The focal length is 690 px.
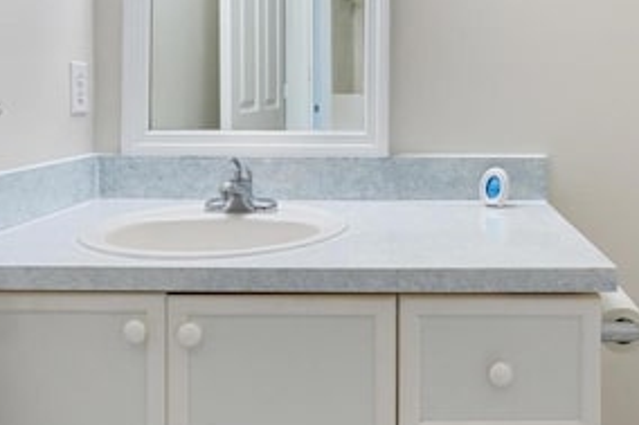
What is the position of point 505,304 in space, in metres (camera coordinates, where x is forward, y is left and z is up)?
(0.95, -0.26, -0.13)

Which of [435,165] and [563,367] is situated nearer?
[563,367]

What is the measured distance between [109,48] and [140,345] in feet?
2.57

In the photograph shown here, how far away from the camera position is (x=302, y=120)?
4.98 ft

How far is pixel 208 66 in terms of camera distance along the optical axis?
154 centimetres

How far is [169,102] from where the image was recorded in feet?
5.13

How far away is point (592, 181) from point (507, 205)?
0.69 feet

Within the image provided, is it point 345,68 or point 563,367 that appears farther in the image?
point 345,68

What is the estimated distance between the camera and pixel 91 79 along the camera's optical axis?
1.56m

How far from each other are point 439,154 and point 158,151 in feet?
1.99

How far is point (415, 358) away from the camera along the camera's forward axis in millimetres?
980

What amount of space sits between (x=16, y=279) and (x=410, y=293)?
538 mm

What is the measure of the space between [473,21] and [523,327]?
738 millimetres

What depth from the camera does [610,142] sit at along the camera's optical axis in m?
1.41

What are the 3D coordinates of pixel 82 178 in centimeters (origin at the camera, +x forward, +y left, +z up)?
(151, 47, 8)

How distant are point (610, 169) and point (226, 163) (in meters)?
0.83

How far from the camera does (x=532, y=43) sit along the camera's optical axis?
55.2 inches

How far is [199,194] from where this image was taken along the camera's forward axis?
5.08ft

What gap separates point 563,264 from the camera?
0.94m

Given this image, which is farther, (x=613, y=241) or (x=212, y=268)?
(x=613, y=241)

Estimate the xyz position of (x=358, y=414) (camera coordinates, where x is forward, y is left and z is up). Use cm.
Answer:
(100, -6, -27)
